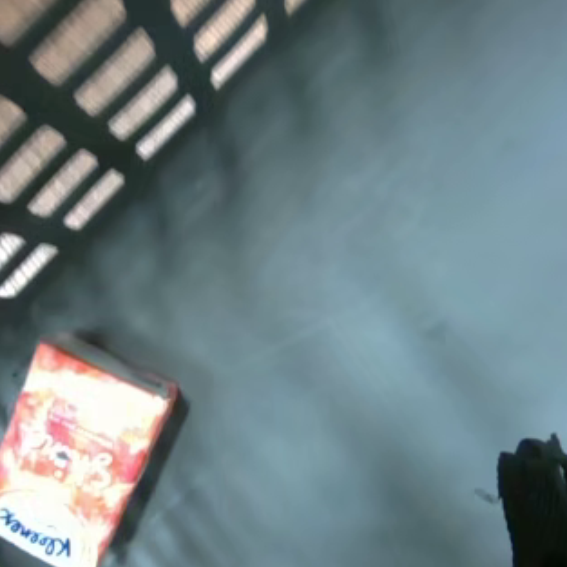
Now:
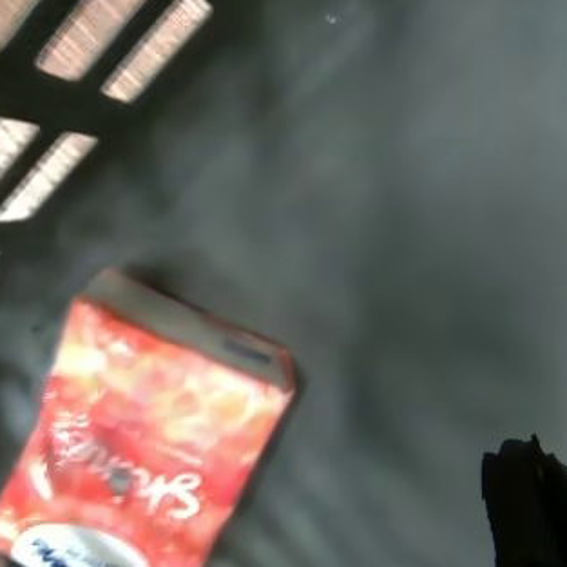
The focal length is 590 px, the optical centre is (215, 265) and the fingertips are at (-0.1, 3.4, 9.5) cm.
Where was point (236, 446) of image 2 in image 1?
[134, 435]
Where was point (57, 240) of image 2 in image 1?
[30, 313]
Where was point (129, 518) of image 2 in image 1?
[66, 487]
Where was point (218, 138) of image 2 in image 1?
[134, 251]
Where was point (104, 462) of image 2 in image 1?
[51, 447]
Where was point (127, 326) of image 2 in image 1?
[70, 358]
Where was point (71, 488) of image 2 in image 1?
[29, 466]
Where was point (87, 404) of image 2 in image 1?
[43, 408]
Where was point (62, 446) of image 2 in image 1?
[25, 437]
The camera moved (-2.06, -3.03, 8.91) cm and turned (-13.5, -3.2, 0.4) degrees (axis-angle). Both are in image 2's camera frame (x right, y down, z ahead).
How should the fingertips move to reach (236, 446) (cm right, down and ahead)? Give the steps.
Same point in image 1: (134, 435)
Lens distortion: small
With the camera's turn undone = (134, 435) rotated by (13.5, 3.2, -0.4) degrees = (171, 291)
Parallax in y = 291 − 446 = -155 px
Pixels from centre = 291 − 265 = 26 px
Depth = (focal length × move down − pixels from centre × move ahead) ÷ parallax = (590 × (-3.03) − 26 × 8.91) ÷ (-155) = (-1787.7 − 231.66) ÷ (-155) = -2019.36 ÷ (-155) = 13.0 cm
Right of the camera = (x − centre x) × depth ÷ focal length = (236 − 215) × 13.0 ÷ 590 = 0.5 cm
Down from the camera = (y − centre y) × depth ÷ focal length = (446 − 265) × 13.0 ÷ 590 = 4.0 cm
From the fingertips = (right, down, depth) − fingertips = (0.5, 4.0, 13.0) − (-0.1, 3.4, 9.5) = (0.6, 0.6, 3.5) cm
If I closed now, would that point be between the fingertips? no
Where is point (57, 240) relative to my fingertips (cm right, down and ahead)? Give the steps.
Same point in image 1: (30, 313)
Lens distortion: small
With the camera's turn undone = (30, 313) rotated by (13.5, 3.2, -0.4) degrees = (64, 175)
Parallax in y = 175 − 240 = -65 px
Pixels from centre = 175 − 265 = -90 px
Depth = (focal length × move down − pixels from centre × move ahead) ÷ parallax = (590 × (-3.03) − (-90) × 8.91) ÷ (-65) = (-1787.7 − (-801.9)) ÷ (-65) = -985.8 ÷ (-65) = 15.2 cm
Right of the camera = (x − centre x) × depth ÷ focal length = (57 − 215) × 15.2 ÷ 590 = -4.1 cm
Down from the camera = (y − centre y) × depth ÷ focal length = (240 − 265) × 15.2 ÷ 590 = -0.6 cm
From the fingertips = (right, down, depth) − fingertips = (-4.1, -0.6, 15.2) − (-0.1, 3.4, 9.5) = (-4.0, -4.0, 5.7) cm
If I closed now, would that point be between the fingertips? no
